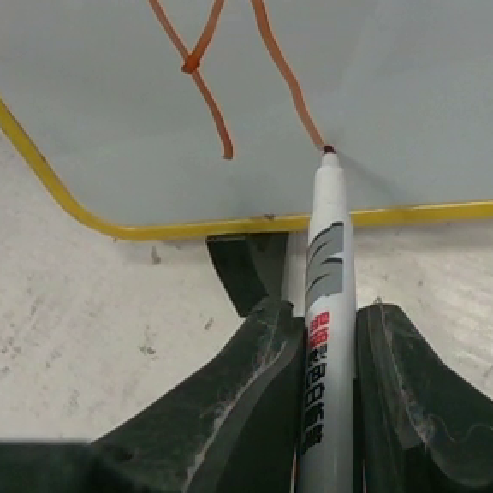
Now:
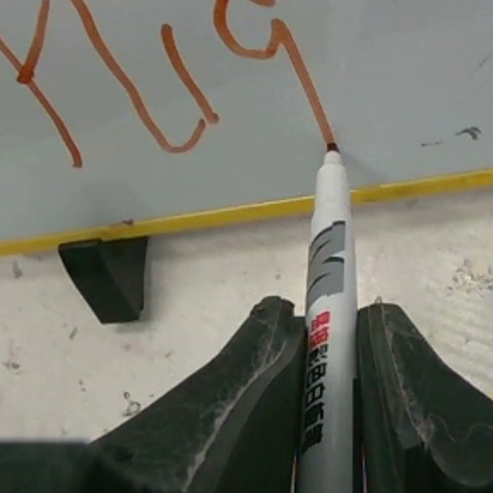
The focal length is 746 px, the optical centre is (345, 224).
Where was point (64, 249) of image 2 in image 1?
[213, 240]
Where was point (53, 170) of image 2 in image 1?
[204, 159]
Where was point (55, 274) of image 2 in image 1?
[194, 264]
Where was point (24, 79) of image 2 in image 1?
[189, 68]
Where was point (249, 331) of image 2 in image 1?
on the gripper
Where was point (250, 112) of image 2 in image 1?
[412, 114]
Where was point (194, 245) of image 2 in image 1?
hidden
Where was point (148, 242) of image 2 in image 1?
[288, 237]
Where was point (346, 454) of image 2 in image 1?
on the gripper
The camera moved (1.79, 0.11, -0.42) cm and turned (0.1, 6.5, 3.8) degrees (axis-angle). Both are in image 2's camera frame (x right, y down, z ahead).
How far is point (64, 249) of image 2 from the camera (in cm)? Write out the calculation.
Same point in image 1: (213, 240)
Lens distortion: small
Without the rotation = (213, 240) rotated by (-0.1, -6.5, -3.8) degrees = (125, 254)
Shift in x = 125 − 64 = 61 px
Pixels from centre = 125 − 345 = -220 px
Depth = (focal length × move right − pixels from centre × move ahead) ÷ shift = (746 × 1.79 − (-220) × (-0.42)) ÷ 61 = (1335.34 − 92.4) ÷ 61 = 1242.94 ÷ 61 = 20.4 cm
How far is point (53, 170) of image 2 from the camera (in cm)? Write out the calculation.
Same point in image 1: (204, 159)
Lens distortion: small
Without the rotation = (204, 159) rotated by (-0.1, -6.5, -3.8) degrees = (110, 171)
Shift in x = 110 − 53 = 57 px
Pixels from centre = 110 − 345 = -235 px
Depth = (focal length × move right − pixels from centre × move ahead) ÷ shift = (746 × 1.79 − (-235) × (-0.42)) ÷ 57 = (1335.34 − 98.7) ÷ 57 = 1236.64 ÷ 57 = 21.7 cm
